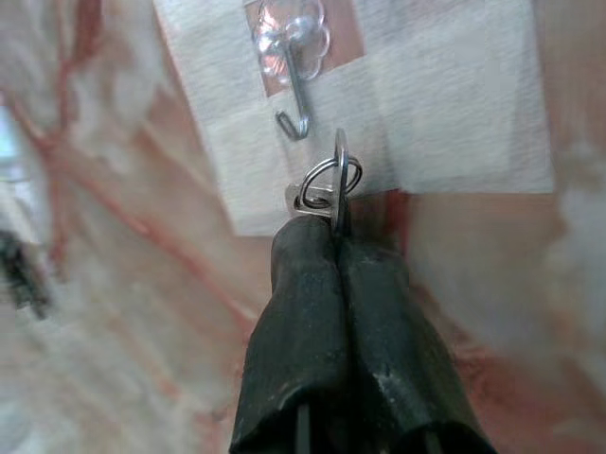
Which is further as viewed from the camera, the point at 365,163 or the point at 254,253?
the point at 254,253

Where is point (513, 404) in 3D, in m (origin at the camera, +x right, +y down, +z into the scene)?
(0.062, 0.054, 0.113)

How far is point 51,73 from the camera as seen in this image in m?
0.169

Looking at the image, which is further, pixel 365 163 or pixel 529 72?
pixel 365 163

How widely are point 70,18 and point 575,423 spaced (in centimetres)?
21.6

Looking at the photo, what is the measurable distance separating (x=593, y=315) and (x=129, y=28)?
16.2cm

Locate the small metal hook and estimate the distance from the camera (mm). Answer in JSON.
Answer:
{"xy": [295, 99], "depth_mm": 106}

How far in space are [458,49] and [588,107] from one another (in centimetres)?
2.8

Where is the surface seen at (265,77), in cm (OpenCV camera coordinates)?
(-1.1, -4.2, 10.9)

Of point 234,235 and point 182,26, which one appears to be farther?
point 234,235

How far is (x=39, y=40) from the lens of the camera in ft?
0.538

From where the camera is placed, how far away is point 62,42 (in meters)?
0.156

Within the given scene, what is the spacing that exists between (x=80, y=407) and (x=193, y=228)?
14.62 inches

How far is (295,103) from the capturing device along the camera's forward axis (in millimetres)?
107

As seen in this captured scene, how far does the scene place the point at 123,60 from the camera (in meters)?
0.140

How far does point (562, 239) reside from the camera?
0.284ft

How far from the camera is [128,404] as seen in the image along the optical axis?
311mm

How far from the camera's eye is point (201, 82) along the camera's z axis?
123 mm

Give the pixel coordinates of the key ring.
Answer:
(327, 184)
